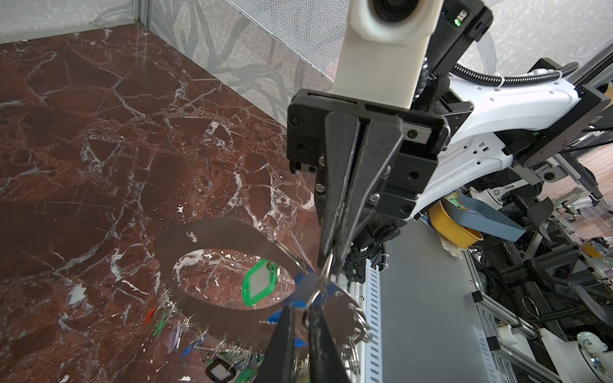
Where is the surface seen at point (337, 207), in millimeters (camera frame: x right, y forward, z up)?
(15, 111, -7)

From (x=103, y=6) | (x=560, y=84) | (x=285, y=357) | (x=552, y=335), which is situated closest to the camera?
(x=285, y=357)

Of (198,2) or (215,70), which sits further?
(215,70)

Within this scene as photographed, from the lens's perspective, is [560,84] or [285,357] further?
[560,84]

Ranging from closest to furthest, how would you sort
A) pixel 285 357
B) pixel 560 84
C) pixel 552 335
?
pixel 285 357, pixel 560 84, pixel 552 335

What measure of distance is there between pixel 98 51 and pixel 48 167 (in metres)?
0.310

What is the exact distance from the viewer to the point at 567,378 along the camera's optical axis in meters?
0.676

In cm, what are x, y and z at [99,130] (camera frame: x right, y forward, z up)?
(-35.8, 38.3, 9.9)

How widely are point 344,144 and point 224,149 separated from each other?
1.453 feet

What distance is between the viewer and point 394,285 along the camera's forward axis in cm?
55.3

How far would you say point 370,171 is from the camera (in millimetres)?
119

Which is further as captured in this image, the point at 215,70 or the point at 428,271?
the point at 215,70

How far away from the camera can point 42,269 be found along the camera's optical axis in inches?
10.13

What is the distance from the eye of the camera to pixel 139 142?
0.411m

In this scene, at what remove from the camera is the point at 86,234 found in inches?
11.65

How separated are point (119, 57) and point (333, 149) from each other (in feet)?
2.067

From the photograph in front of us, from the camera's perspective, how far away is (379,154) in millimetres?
123

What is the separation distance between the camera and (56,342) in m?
0.234

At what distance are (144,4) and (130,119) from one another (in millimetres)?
414

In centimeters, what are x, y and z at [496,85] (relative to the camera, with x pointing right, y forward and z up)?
(23.2, 28.0, 12.2)

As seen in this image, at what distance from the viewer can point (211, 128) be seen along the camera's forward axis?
529mm

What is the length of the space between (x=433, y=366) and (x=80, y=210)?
2.237 feet

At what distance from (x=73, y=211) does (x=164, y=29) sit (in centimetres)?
60.8
